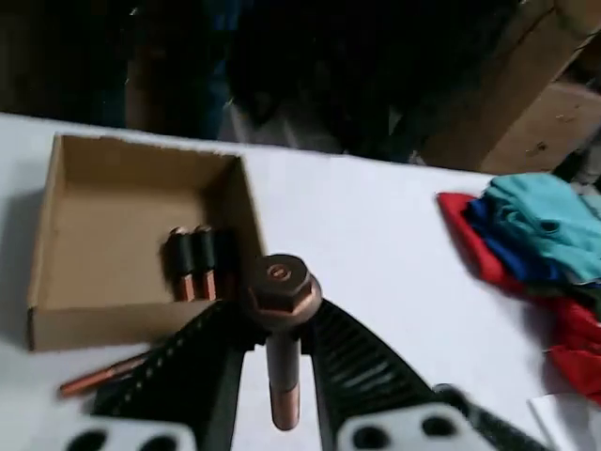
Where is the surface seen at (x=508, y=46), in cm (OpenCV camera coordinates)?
(84.8, -72.8, 173.4)

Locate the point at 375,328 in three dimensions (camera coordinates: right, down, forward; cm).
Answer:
(7.0, 9.6, 39.7)

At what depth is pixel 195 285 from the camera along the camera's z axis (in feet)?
1.19

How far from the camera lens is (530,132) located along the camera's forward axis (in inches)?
71.13

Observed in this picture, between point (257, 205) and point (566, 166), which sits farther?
point (566, 166)

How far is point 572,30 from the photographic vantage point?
4.845 feet

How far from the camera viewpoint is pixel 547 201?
54.2cm

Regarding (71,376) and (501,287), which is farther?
(501,287)

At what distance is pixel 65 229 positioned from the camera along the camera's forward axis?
14.29 inches

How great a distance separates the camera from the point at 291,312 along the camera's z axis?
114 millimetres

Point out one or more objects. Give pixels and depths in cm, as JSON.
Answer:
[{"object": "bolt", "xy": [282, 380], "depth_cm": 13.5}]

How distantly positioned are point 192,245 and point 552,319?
42.1cm

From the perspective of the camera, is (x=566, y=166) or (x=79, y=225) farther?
(x=566, y=166)

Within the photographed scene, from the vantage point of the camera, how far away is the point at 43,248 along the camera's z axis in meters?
0.30

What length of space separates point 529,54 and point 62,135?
176.5cm

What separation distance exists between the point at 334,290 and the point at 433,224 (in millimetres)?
206

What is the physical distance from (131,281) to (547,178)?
0.54 metres

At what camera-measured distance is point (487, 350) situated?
0.43 m
